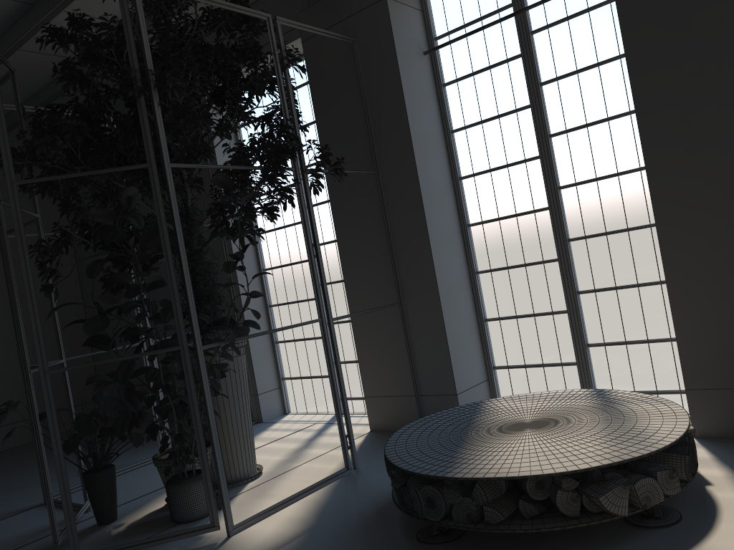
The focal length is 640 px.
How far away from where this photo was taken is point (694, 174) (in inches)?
154

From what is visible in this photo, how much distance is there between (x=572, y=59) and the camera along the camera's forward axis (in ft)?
16.0

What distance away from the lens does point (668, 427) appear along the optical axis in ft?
10.6

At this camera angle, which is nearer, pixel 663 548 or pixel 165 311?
pixel 663 548

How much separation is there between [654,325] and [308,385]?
3736mm

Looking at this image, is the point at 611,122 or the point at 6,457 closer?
the point at 611,122

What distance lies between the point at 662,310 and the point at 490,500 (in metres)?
2.45

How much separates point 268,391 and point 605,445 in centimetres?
469

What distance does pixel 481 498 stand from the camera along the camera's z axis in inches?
117

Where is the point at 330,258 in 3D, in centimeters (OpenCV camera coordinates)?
(-39, -17, 665)

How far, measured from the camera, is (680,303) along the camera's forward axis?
4043mm

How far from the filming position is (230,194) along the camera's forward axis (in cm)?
476

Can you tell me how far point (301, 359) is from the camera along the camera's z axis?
708 cm

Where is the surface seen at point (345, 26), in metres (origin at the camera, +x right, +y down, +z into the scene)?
(-0.19, -2.14, 5.49)

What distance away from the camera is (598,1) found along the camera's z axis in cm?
471

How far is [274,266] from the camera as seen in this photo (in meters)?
7.20

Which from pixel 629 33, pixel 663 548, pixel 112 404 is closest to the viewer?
pixel 663 548

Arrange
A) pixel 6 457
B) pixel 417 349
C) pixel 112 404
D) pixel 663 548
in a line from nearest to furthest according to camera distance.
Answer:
1. pixel 663 548
2. pixel 112 404
3. pixel 417 349
4. pixel 6 457

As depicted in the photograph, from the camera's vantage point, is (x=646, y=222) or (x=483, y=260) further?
(x=483, y=260)

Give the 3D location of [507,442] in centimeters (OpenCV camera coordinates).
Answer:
(76, 90, 343)

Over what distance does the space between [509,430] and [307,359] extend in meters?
3.68

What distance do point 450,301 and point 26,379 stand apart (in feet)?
10.3

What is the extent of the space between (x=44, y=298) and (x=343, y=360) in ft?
15.8
